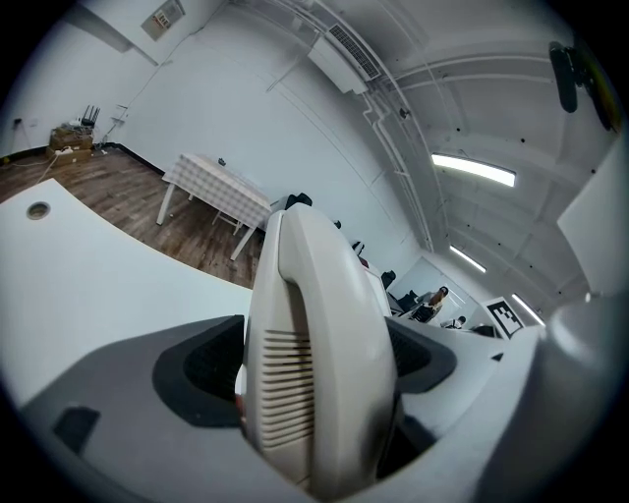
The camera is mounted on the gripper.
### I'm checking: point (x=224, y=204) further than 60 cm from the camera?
yes

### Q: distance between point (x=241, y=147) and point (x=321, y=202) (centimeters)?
169 cm

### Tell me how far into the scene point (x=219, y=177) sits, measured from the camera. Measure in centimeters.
110 cm

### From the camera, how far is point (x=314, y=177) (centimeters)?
251 cm

